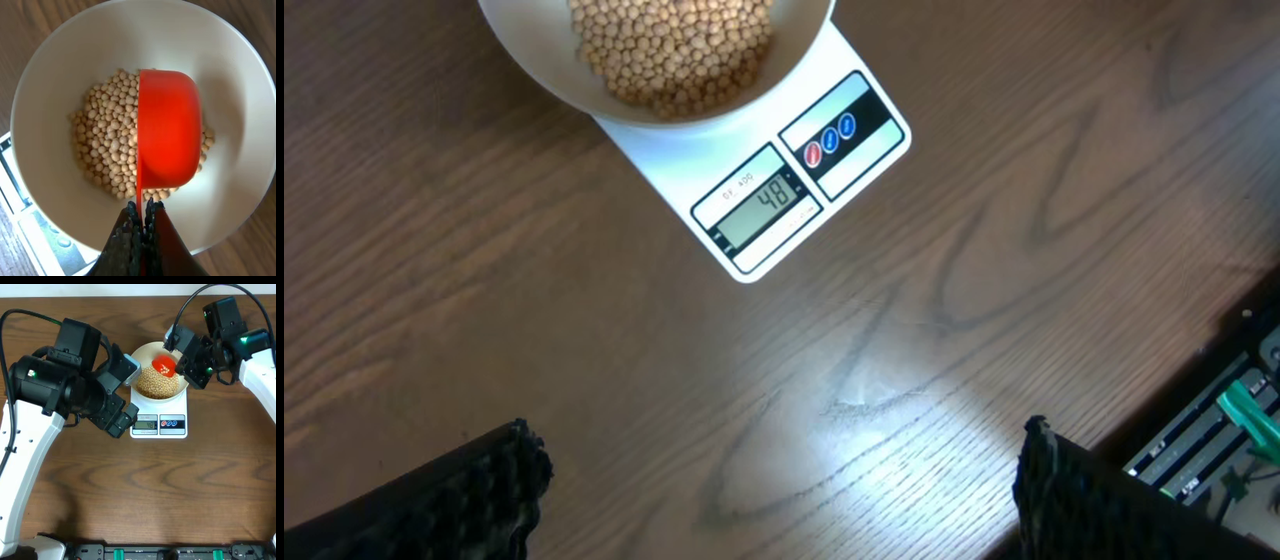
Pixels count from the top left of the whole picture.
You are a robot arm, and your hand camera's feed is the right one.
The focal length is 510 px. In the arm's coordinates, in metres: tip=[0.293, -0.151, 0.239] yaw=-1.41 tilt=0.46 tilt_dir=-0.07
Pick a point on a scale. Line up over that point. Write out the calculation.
Scale: pixel (863, 153)
Going straight down, the gripper lands at: (742, 327)
Offset right in the picture ≈ 0.077 m
Offset up in the picture ≈ 0.114 m
Picture right, in the arm's axes = (cos(yaw), sin(yaw)) = (cos(-1.41), sin(-1.41)) = (0.160, -0.987)
Picture up, in the arm's axes = (-sin(yaw), cos(yaw)) = (0.987, 0.160)
Move = offset right * picture right + offset up * picture up = 0.077 * (0.160, -0.987) + 0.114 * (0.987, 0.160) = (0.125, -0.058) m
New position = tip + move = (0.293, -0.151) + (0.125, -0.058) = (0.418, -0.209) m
Distance to move = sqrt(0.125^2 + (-0.058)^2) = 0.138 m
Lined up before moving (within 0.02 m)? 0.138 >= 0.02, so no
